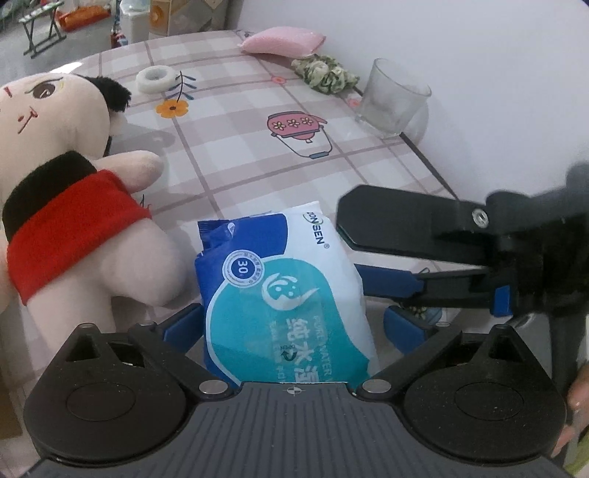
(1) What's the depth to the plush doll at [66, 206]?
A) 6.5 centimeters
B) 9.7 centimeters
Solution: B
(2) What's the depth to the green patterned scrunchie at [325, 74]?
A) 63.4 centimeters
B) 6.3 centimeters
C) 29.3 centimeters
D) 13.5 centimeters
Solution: C
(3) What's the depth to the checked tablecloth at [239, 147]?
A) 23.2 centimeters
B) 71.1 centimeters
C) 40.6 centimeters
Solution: A
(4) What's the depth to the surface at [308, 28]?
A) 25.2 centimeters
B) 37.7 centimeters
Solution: B
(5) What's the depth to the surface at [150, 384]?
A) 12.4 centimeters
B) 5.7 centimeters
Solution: B
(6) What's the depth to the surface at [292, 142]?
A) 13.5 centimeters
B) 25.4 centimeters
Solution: B
